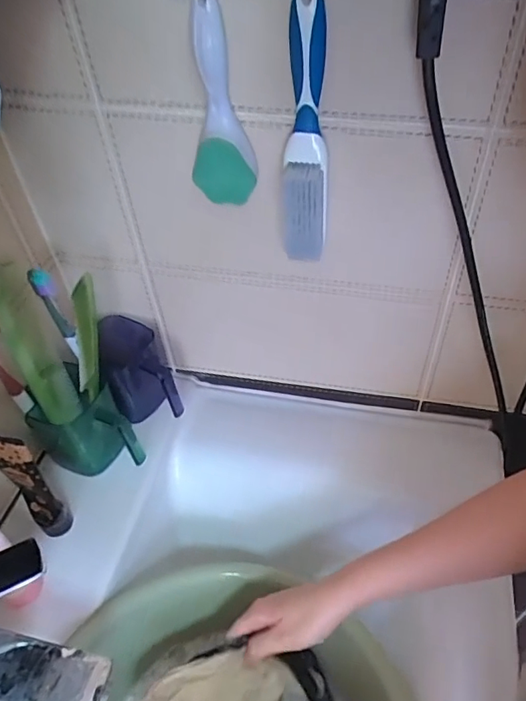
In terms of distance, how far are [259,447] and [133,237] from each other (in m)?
0.26

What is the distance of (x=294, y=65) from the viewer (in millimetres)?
369

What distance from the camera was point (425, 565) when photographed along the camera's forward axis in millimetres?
401

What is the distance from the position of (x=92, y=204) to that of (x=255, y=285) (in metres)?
0.17

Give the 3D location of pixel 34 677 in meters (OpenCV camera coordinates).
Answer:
(-0.148, 0.211, 0.325)

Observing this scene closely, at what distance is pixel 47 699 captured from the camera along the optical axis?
1.041 ft

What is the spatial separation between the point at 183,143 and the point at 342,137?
13.0 centimetres

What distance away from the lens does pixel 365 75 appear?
1.444 ft

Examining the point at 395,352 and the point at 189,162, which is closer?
the point at 189,162

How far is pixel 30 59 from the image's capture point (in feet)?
1.37

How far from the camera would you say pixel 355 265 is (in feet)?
1.72

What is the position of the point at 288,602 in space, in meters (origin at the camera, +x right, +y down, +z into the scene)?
(0.022, 0.221, 0.432)

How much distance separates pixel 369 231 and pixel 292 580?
359 millimetres

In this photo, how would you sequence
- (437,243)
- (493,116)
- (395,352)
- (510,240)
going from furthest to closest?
(395,352) → (437,243) → (510,240) → (493,116)

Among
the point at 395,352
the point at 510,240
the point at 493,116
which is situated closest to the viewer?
the point at 493,116

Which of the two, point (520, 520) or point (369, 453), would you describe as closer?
point (520, 520)

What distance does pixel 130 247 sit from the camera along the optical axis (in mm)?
521

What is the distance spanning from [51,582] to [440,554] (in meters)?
0.36

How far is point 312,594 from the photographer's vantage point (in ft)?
1.39

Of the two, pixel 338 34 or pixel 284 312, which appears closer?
pixel 338 34

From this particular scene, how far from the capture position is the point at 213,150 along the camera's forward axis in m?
0.41

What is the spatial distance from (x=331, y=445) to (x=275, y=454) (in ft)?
0.21

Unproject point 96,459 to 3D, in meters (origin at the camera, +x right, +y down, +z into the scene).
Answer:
(-0.178, 0.118, 0.555)
